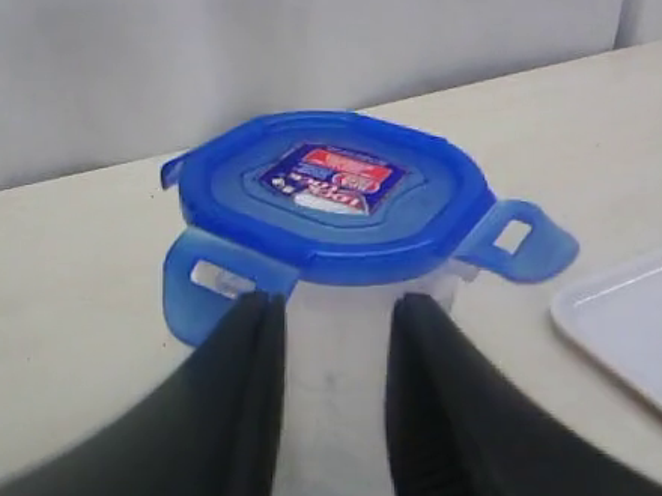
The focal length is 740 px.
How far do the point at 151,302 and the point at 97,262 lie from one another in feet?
0.183

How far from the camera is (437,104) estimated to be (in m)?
0.714

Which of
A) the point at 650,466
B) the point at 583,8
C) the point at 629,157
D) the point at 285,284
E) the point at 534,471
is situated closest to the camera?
the point at 534,471

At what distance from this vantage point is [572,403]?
37.8cm

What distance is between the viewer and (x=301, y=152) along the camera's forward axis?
0.222 metres

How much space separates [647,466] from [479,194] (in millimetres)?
211

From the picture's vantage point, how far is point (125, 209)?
51.8 centimetres

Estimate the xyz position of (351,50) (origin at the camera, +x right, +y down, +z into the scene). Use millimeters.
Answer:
(18, -176, 647)

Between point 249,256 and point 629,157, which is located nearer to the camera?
point 249,256

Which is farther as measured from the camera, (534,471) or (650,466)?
(650,466)

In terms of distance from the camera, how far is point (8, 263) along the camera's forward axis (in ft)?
1.506

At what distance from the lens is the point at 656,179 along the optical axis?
59.3cm

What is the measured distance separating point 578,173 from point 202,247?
0.478m

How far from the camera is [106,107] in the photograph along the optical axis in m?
0.545

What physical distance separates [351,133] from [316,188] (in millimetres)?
40

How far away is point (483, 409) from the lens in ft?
0.280

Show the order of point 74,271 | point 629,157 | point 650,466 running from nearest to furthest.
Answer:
point 650,466, point 74,271, point 629,157

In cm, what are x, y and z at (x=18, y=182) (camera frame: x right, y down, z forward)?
(-22.5, -4.8, 53.9)

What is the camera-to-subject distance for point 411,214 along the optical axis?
0.192 meters

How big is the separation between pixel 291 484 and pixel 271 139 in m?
0.168

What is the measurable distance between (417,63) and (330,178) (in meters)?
0.524

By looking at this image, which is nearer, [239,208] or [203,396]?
[203,396]

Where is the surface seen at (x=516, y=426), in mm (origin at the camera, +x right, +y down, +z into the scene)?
(20, 19, 82)
